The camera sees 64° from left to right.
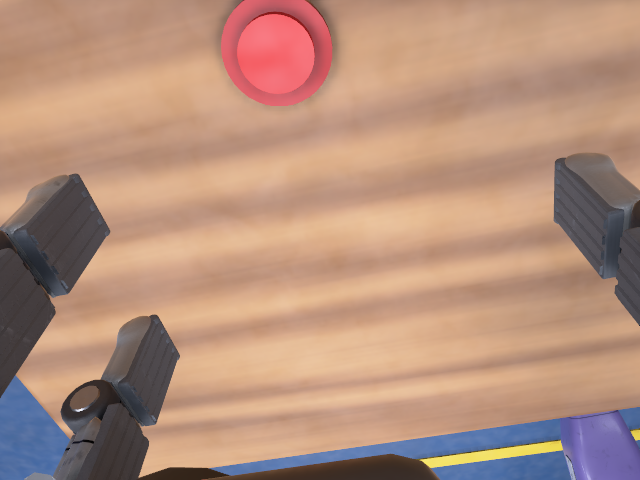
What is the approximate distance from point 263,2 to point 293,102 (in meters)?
0.045

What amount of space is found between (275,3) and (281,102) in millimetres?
43

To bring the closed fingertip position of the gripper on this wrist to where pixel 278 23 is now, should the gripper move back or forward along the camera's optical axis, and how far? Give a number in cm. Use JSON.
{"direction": "forward", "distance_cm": 6.2}

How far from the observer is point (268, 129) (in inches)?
10.05

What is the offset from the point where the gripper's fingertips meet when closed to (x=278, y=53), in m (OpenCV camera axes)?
(-0.022, -0.079, 0.068)

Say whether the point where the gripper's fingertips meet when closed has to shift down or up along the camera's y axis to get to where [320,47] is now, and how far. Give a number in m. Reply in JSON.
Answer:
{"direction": "up", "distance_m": 0.084}

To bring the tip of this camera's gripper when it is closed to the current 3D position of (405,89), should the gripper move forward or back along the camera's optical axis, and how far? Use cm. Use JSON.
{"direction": "forward", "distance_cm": 9.0}

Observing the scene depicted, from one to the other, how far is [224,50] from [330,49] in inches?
1.88

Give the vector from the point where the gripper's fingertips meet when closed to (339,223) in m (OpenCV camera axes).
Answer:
(0.007, -0.007, 0.132)

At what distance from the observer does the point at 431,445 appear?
181.1 centimetres

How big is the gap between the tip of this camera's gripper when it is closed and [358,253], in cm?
14.5

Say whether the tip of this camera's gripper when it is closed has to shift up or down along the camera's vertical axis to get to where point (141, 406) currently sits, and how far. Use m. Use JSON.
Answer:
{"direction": "down", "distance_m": 0.052}

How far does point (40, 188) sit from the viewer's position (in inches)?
5.28

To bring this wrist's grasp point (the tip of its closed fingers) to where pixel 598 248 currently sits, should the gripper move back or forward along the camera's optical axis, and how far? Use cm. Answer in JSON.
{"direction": "back", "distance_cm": 3.1}

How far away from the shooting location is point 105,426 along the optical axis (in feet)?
0.444

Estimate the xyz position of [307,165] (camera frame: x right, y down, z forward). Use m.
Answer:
(-0.007, -0.039, 0.266)

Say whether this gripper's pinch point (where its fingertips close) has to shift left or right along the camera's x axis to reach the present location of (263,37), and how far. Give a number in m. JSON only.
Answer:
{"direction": "left", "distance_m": 0.028}

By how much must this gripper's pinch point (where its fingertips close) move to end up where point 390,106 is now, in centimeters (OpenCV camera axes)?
(3.0, -6.3, 9.5)

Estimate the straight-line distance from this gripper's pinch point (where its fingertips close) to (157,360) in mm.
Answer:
70

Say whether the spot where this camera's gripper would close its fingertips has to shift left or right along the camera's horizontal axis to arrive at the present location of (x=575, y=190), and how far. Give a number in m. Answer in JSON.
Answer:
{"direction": "right", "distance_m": 0.061}
